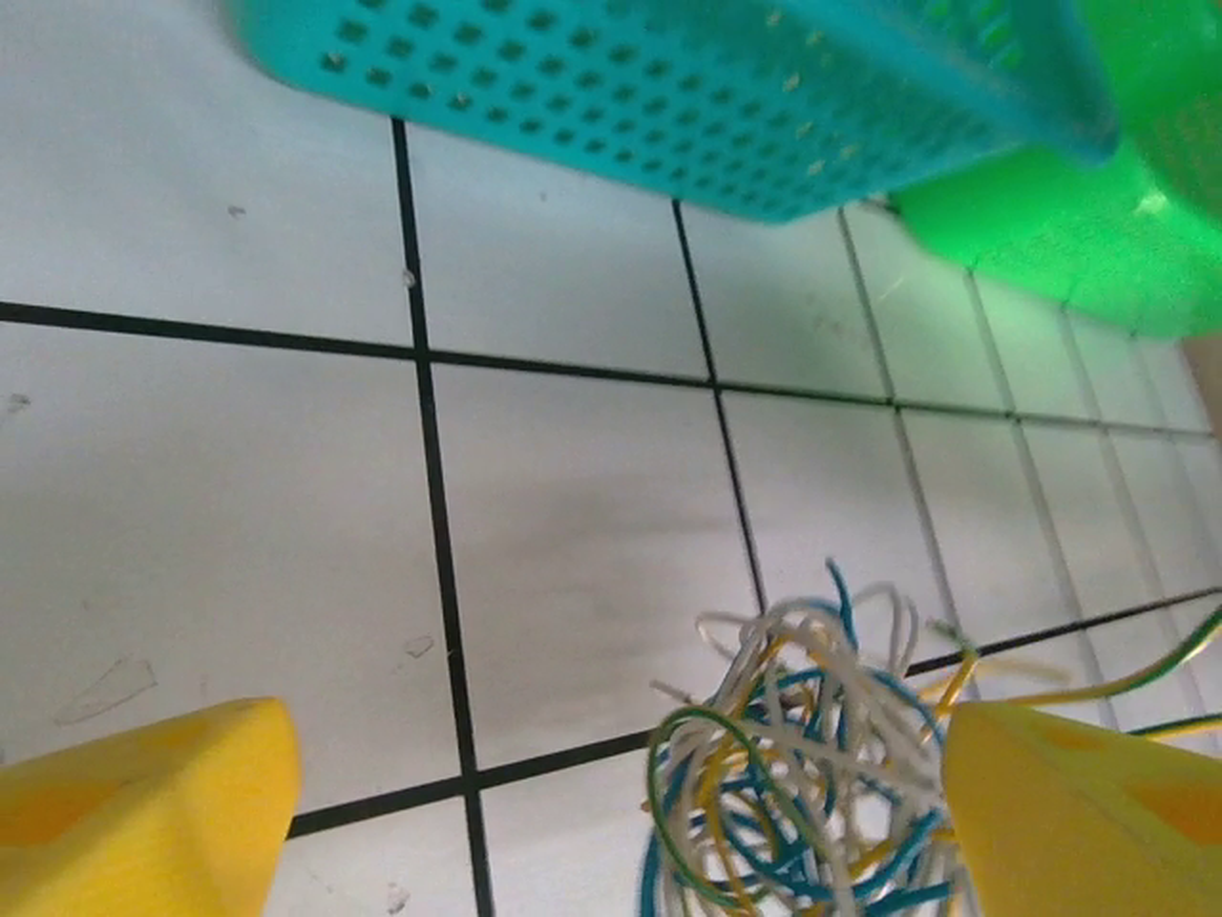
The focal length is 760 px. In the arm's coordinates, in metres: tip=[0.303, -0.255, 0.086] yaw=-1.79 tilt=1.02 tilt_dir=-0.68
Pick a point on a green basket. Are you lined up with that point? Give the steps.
Green basket: pixel (1117, 239)
Where the gripper would land if lowered vertically: (388, 755)
Gap right in the image ≈ 0.272 m
Gap up in the image ≈ 0.211 m
Image right, in the arm's axes = (cos(yaw), sin(yaw)) = (cos(-1.79), sin(-1.79)) = (-0.217, -0.976)
Image up, in the arm's axes = (-sin(yaw), cos(yaw)) = (0.976, -0.217)
Move = gap right × image right + gap up × image up = 0.272 × (-0.217, -0.976) + 0.211 × (0.976, -0.217) = (0.147, -0.311) m
Goal = tip + move = (0.303, -0.255) + (0.147, -0.311) = (0.450, -0.566) m
Distance to move = √(0.147² + (-0.311)²) = 0.344 m
Lined up (within 0.02 m)? 0.344 ≥ 0.02, so no
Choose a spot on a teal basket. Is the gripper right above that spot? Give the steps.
Teal basket: pixel (778, 109)
Where the gripper would land if lowered vertically: (388, 755)
Gap right in the image ≈ 0.061 m
Gap up in the image ≈ 0.156 m
Image right, in the arm's axes = (cos(yaw), sin(yaw)) = (cos(-1.79), sin(-1.79)) = (-0.217, -0.976)
Image up, in the arm's axes = (-sin(yaw), cos(yaw)) = (0.976, -0.217)
Move = gap right × image right + gap up × image up = 0.061 × (-0.217, -0.976) + 0.156 × (0.976, -0.217) = (0.139, -0.093) m
Goal = tip + move = (0.303, -0.255) + (0.139, -0.093) = (0.442, -0.348) m
Distance to move = √(0.139² + (-0.093)²) = 0.167 m
Lined up (within 0.02 m)? 0.167 ≥ 0.02, so no
